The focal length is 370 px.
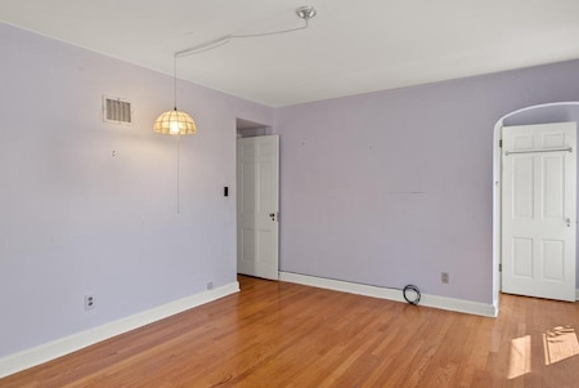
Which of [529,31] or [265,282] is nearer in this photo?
[529,31]

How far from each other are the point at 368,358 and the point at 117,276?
95.0 inches

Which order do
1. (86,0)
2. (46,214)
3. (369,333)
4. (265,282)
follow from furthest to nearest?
(265,282) > (369,333) > (46,214) > (86,0)

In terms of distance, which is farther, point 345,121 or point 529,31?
point 345,121

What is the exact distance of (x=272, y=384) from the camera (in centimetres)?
265

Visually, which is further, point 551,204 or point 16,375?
point 551,204

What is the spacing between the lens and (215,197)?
15.3ft

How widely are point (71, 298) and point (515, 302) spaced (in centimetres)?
501

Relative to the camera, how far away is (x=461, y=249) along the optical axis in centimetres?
439

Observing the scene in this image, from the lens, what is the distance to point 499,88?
4.18 metres

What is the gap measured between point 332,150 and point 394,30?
2346 millimetres

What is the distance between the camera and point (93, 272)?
328cm

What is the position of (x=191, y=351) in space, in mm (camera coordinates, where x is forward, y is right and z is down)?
(3154, -859, 1363)

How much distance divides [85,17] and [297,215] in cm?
371

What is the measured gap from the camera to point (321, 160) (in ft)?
17.6

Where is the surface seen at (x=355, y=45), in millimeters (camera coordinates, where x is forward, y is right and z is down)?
(3329, 572, -1298)

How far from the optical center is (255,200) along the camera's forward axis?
19.3ft

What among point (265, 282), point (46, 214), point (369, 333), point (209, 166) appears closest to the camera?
point (46, 214)

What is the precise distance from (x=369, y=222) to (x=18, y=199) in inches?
153

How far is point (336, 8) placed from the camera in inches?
104

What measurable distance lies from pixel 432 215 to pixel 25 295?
4.22 metres

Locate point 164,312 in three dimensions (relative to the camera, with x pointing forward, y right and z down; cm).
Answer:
(392, -136, 128)

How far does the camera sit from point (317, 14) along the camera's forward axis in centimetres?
272
